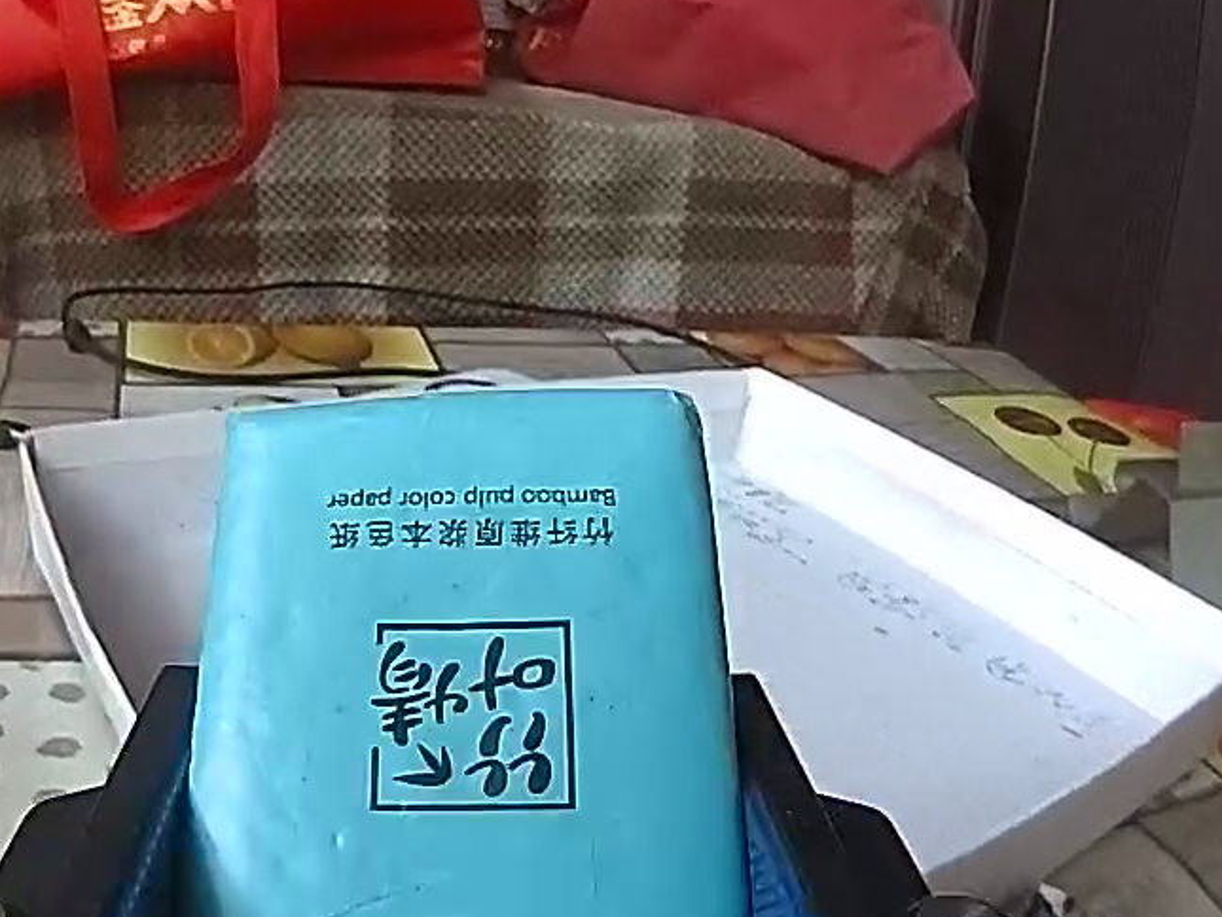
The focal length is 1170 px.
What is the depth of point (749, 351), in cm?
65.5
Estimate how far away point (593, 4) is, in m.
0.771
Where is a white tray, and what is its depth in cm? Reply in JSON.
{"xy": [967, 669], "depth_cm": 34.1}
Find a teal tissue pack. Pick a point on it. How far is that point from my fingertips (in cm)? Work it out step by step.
Where the fingertips would meet: at (451, 730), depth ≈ 13.1 cm
Teal tissue pack: at (463, 857), depth ≈ 8.8 cm
Forward = object depth - fingertip depth = 8.8 - 13.1 = -4.3 cm
Right of the fingertips ≈ 0.1 cm
Down from the fingertips ≈ -0.1 cm
Distance = √(forward² + right² + down²) = √((-4.3)² + 0.1² + (-0.1)²) = 4.3 cm
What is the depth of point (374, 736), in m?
0.094
